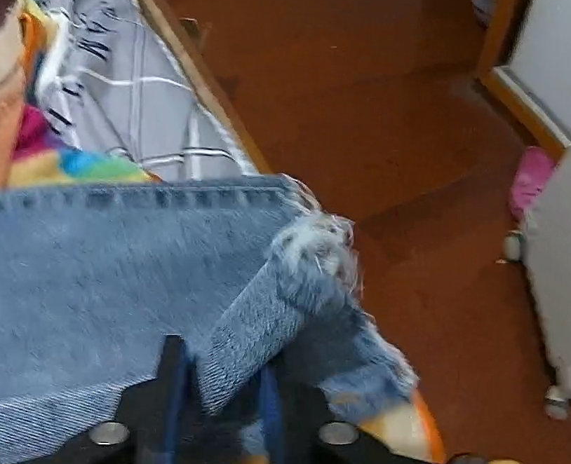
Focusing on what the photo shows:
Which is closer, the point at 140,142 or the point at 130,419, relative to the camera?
the point at 130,419

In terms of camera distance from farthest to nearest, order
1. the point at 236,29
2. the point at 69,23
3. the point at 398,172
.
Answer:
the point at 236,29 → the point at 398,172 → the point at 69,23

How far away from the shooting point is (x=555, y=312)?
0.627 meters

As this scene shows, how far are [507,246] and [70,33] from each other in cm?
80.3

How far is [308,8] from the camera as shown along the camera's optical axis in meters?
1.256

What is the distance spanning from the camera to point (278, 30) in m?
1.176

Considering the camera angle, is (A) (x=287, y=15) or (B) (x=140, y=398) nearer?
(B) (x=140, y=398)

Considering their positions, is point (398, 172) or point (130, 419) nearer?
point (130, 419)

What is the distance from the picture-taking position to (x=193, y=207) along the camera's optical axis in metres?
0.180

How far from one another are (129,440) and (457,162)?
3.192 feet

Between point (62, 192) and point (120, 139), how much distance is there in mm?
107

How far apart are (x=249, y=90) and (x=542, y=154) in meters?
0.734

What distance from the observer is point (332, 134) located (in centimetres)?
95.1

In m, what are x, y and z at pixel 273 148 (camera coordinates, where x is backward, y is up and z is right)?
(-0.923, 0.179, -0.023)

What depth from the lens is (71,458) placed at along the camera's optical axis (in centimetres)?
6.2

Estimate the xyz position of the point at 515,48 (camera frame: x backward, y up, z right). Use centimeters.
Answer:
(-91.6, 46.0, 59.9)

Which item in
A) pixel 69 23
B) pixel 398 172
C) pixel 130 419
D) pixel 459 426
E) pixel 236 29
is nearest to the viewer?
pixel 130 419

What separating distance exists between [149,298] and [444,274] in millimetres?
717

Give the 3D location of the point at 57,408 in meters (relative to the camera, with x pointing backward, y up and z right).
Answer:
(-0.106, -0.052, -0.065)

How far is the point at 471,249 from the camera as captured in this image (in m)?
0.804

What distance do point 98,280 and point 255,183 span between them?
0.084 meters

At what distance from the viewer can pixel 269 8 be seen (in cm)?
124.7

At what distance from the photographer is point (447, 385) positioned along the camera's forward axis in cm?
66.3
